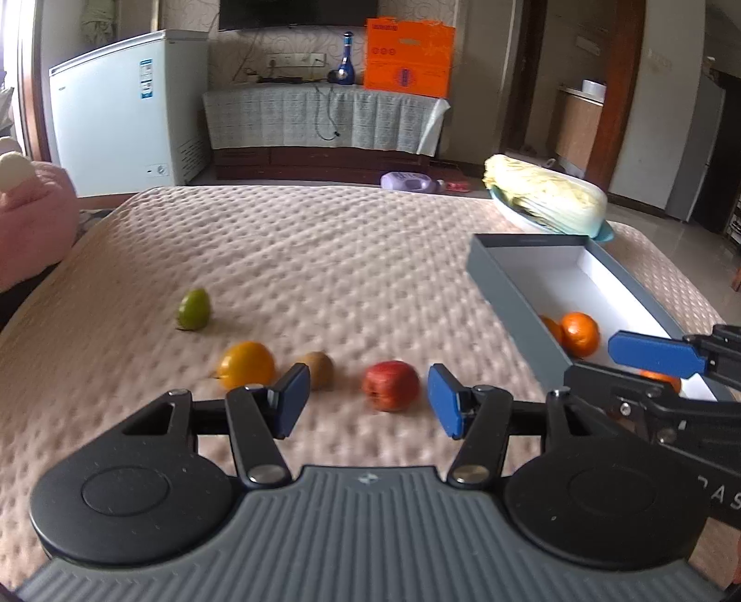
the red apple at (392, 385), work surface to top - 0.03 m.
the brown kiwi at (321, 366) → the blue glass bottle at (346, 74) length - 1.85 m.
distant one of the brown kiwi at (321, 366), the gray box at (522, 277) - The gray box.
